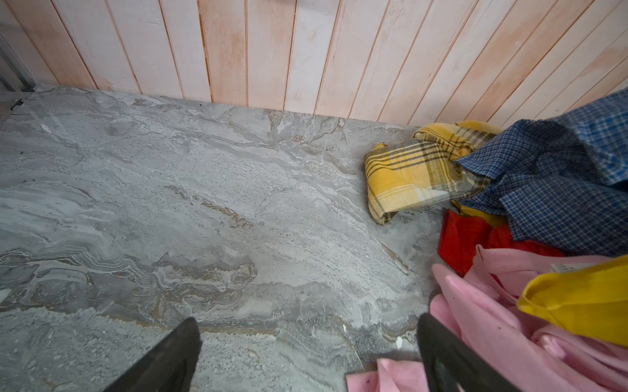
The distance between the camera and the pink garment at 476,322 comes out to 0.21 m.
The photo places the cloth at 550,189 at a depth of 0.24 m.
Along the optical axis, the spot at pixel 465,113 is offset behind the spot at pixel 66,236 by 0.27 m.
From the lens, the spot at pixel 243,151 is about 0.34 m away.
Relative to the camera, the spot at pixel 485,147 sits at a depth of 0.29 m.
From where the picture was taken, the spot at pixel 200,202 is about 0.28 m away.
